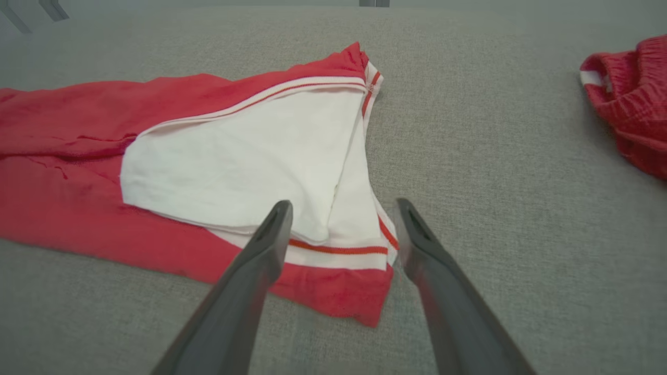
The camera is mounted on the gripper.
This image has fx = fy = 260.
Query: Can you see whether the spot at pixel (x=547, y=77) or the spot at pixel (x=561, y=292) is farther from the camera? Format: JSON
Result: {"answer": "spot at pixel (x=547, y=77)"}
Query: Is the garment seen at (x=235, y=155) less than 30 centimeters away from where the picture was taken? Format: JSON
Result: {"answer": true}
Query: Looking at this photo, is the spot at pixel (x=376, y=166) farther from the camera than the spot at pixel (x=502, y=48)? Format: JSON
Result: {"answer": false}
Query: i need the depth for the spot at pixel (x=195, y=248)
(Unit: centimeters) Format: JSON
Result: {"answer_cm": 15.8}
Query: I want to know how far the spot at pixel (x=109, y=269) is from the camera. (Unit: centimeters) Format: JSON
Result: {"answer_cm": 15.8}
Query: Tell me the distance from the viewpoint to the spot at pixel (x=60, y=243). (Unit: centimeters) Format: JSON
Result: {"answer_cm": 16.5}
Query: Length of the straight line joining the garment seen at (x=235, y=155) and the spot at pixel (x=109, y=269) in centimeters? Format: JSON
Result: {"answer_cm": 10.7}
